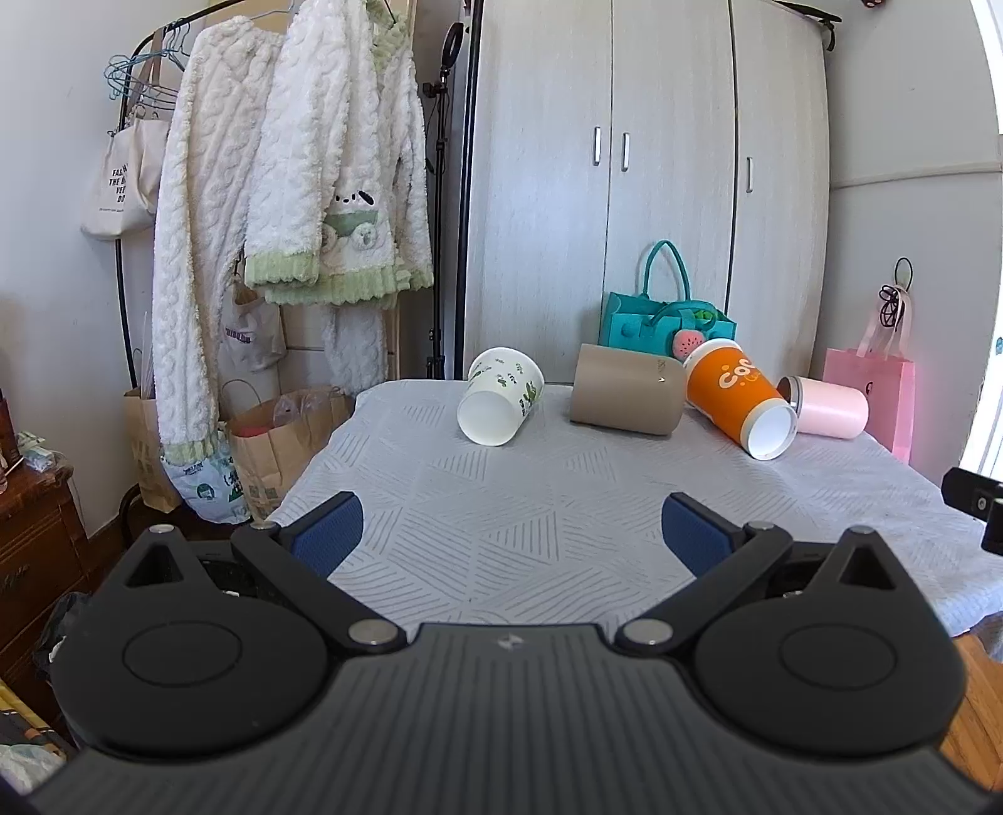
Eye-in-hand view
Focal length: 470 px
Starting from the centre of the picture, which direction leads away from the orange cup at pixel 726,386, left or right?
left
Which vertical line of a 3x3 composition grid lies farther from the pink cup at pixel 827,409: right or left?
left
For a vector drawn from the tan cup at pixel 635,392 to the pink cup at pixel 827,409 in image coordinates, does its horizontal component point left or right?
right
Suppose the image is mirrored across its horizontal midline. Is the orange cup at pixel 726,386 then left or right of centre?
right
